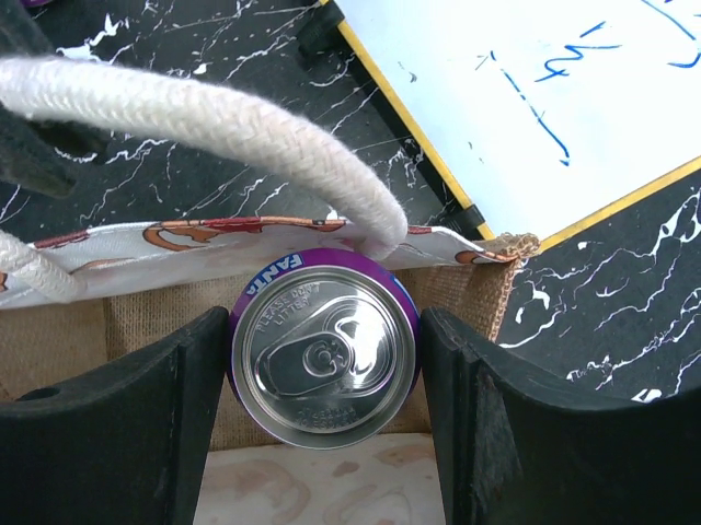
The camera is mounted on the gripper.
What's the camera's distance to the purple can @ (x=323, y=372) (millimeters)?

125 mm

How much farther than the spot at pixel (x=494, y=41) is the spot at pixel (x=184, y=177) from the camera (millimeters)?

45 mm

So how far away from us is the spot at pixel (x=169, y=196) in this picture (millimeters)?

278 mm

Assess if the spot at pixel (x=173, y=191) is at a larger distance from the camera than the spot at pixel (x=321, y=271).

yes

